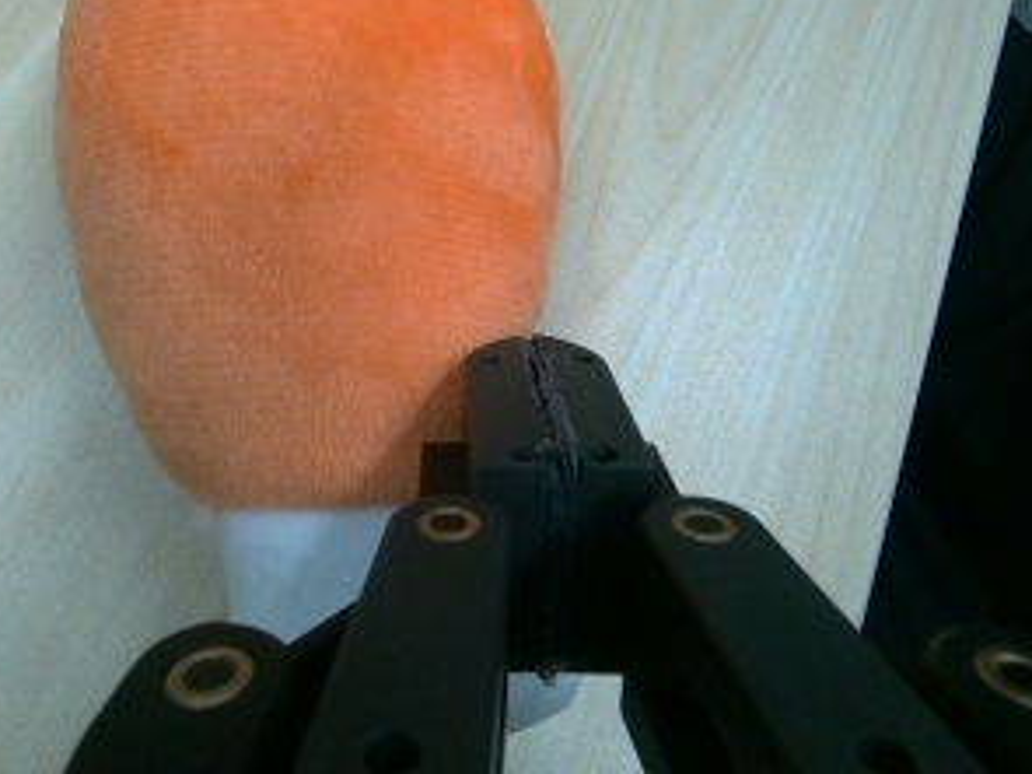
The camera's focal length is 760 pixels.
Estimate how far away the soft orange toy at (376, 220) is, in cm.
10.6
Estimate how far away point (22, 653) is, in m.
0.12
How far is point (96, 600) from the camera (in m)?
0.12
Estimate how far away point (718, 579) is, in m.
0.06
